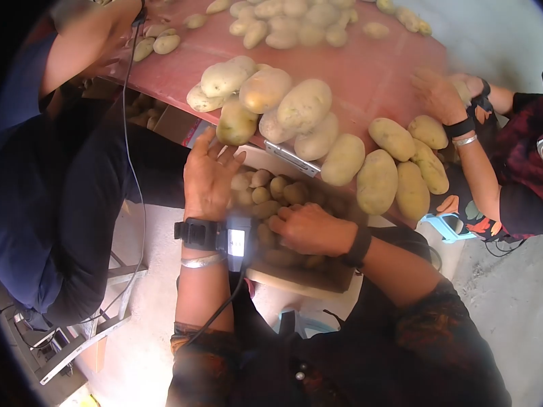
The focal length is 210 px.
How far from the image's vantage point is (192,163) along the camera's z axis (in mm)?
238

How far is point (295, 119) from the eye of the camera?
26.0 centimetres

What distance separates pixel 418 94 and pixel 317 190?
0.419 metres

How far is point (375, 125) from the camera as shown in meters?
0.308

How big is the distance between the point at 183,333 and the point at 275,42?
0.547 m

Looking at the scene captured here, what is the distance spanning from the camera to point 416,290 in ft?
0.752

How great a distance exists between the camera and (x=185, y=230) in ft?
0.761

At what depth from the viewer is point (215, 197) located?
0.248 meters

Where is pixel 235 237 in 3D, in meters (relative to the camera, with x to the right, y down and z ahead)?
(-0.042, 0.039, 0.238)

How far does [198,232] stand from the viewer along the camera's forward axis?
229mm

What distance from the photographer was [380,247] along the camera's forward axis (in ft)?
0.836

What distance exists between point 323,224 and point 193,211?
17.3 centimetres

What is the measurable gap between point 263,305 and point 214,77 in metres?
0.708

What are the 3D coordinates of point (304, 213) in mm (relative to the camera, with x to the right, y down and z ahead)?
(49, 14, 309)

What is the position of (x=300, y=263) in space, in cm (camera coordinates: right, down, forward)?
(8.2, 17.2, 57.9)

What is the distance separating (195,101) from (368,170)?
12.02 inches

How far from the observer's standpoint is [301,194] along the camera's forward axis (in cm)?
55.8
